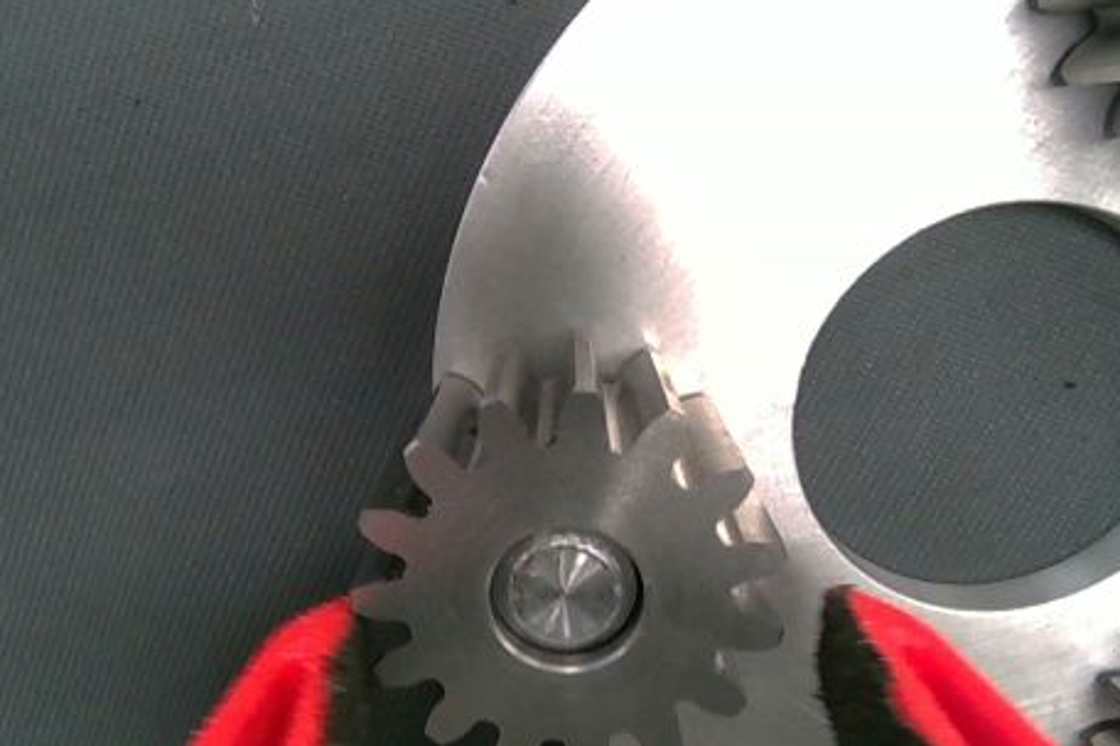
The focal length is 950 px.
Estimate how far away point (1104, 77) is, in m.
0.094
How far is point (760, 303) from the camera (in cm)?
11.0
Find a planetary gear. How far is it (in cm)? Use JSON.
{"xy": [593, 550], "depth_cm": 8.9}
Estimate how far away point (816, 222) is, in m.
0.107
